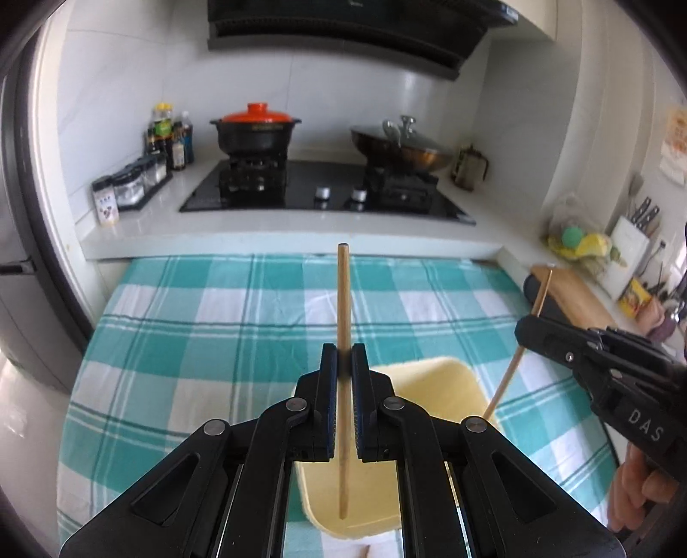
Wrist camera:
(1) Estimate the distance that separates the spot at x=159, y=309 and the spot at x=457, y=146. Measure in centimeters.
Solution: 119.5 cm
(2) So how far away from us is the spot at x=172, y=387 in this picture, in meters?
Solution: 0.271 m
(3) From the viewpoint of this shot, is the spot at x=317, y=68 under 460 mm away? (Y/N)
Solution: N
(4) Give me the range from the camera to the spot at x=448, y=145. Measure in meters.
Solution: 0.961 m
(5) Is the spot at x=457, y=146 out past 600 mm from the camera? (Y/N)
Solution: Y
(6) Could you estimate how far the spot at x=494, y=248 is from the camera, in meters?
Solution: 0.594 m
